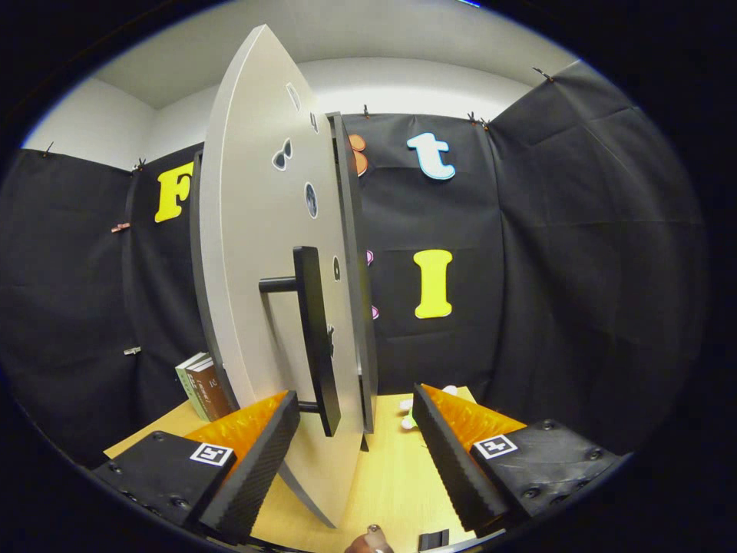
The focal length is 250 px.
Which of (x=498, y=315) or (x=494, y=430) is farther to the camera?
(x=498, y=315)

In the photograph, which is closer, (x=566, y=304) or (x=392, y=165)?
(x=566, y=304)

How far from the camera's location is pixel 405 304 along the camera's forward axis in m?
0.85

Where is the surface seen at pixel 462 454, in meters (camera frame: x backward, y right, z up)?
(-0.066, 0.037, -0.075)

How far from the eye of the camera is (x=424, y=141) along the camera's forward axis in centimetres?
82.0

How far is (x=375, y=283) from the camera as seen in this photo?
33.55 inches

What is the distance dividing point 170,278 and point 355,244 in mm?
888

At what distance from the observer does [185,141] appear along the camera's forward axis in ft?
2.62

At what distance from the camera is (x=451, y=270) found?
845 millimetres

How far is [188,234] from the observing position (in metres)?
0.80

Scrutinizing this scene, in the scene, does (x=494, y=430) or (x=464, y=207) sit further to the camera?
(x=464, y=207)

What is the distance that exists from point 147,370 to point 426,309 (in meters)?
1.32

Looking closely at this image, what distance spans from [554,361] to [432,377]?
0.47 m

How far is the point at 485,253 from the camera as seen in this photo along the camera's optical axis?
837mm

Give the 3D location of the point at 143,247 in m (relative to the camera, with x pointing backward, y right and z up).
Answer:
(-0.781, -0.990, 0.164)

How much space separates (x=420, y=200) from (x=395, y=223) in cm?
13.0

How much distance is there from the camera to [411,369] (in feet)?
2.84

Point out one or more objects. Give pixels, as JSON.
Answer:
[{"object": "pale grey cabinet door", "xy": [260, 254]}, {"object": "wooden table", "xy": [391, 476]}]
